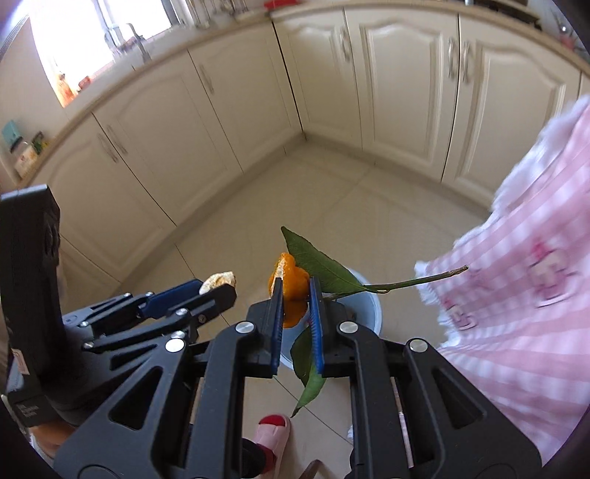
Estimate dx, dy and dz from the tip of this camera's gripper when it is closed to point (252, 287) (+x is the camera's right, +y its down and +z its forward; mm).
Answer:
(-162, 187, 678)

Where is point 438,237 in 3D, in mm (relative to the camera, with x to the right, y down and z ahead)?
(543, 41, 749)

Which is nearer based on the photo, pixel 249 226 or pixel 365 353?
pixel 365 353

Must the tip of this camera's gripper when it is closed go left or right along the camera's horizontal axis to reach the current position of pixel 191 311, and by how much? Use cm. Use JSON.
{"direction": "left", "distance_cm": 6.3}

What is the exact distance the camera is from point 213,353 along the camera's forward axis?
0.210 feet

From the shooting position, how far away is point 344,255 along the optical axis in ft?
2.650

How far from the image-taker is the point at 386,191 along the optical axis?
0.950 meters

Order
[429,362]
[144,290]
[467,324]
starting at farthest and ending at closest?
[144,290]
[467,324]
[429,362]

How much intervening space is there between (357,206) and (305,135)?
2.076 feet

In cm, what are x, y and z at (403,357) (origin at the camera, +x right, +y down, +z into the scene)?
(3.7, 4.6, 6.4)

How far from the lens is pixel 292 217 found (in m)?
0.979

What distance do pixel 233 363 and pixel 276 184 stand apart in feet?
3.638

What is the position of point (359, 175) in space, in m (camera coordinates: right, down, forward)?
(0.302, -0.247, 1.048)

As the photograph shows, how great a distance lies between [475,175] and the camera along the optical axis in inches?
25.01

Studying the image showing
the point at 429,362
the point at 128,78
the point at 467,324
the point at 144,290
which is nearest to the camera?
the point at 429,362

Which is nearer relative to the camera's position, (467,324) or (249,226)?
(467,324)

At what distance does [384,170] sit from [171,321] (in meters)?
1.104

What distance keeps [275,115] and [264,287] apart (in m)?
0.844

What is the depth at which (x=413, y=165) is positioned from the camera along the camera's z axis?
2.826 ft

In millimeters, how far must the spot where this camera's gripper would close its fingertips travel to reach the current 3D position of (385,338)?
615

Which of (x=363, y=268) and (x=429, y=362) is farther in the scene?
(x=363, y=268)

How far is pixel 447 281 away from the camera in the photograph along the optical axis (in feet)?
0.701

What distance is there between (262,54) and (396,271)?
1.088 m

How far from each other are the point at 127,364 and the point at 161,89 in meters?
0.927

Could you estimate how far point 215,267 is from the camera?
90.2 cm

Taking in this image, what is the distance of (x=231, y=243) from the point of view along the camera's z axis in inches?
37.95

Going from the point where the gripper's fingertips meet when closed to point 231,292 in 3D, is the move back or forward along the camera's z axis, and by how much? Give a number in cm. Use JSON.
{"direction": "forward", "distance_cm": 2.1}
